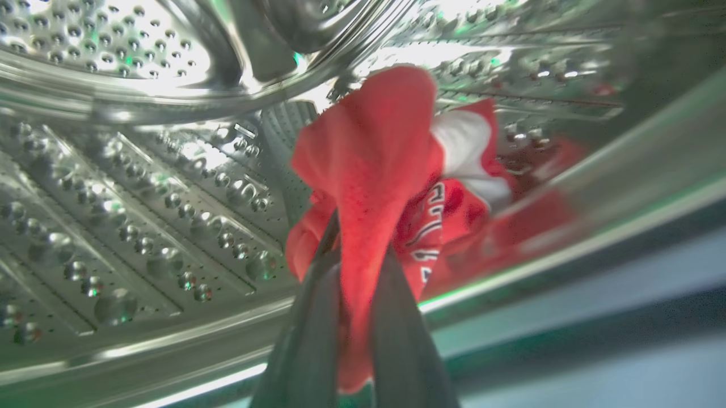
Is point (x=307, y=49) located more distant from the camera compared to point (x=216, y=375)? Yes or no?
Yes.
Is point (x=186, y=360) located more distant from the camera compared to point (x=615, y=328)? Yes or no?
Yes.
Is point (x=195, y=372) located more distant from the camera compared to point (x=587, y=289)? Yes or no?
Yes.
